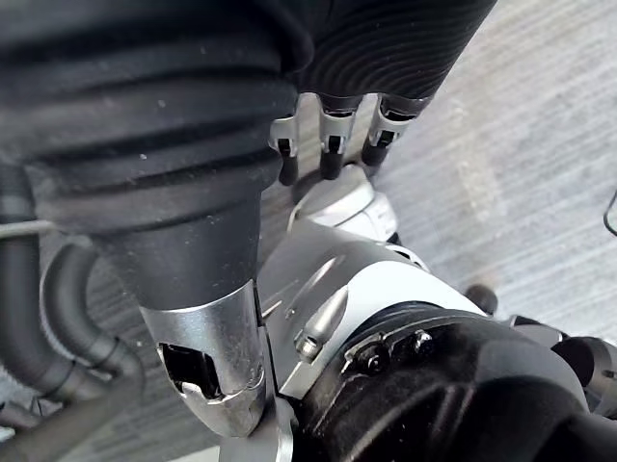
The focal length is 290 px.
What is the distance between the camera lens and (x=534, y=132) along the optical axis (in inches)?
21.81

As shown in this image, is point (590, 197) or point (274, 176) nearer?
point (274, 176)

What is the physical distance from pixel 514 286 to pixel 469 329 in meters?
0.619

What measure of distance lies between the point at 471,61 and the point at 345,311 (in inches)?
25.34

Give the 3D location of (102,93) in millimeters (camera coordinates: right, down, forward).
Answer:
(-28, -21, 41)

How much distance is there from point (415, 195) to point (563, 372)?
537 millimetres

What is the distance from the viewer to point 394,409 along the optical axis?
88 millimetres

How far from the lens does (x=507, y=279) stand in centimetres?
59.1

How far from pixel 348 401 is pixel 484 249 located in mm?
604

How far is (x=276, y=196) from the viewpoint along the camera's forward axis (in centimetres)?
63.0

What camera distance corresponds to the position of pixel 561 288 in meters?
0.580

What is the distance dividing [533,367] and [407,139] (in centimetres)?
56.7

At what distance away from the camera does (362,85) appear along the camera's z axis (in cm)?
9.5

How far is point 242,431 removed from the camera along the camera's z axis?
106mm

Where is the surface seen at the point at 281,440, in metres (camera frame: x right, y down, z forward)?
(-0.007, 0.067, 0.099)

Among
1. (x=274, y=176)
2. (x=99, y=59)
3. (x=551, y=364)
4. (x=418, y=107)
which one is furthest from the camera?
(x=418, y=107)

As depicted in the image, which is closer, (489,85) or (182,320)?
(182,320)

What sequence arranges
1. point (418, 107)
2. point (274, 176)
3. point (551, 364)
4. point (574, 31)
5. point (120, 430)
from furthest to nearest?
point (120, 430), point (574, 31), point (418, 107), point (551, 364), point (274, 176)

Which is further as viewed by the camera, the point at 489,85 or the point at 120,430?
the point at 120,430

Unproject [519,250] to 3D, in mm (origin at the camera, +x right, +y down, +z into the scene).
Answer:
(432, 16, 583)

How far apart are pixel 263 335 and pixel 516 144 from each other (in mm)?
657

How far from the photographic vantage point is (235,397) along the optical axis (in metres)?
0.085

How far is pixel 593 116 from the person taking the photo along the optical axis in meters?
0.538
